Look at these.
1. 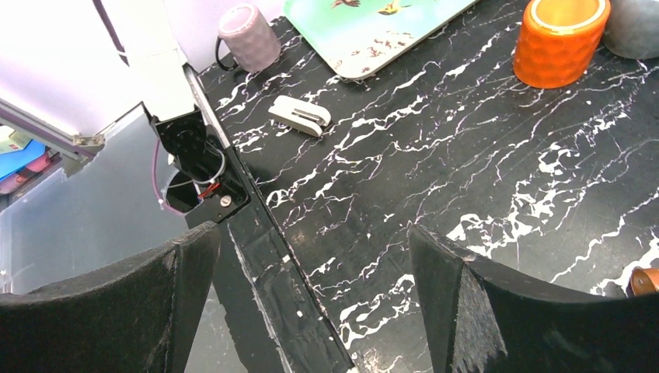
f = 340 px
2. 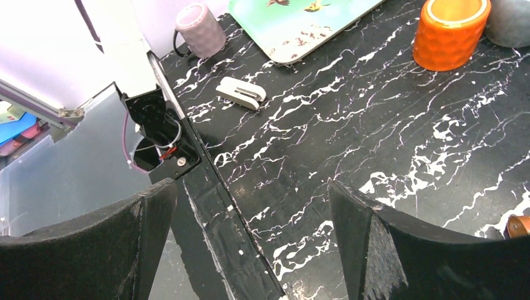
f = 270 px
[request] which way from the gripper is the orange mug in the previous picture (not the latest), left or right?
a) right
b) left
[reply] a) right
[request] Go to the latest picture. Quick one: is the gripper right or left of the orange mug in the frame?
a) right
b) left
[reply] b) left
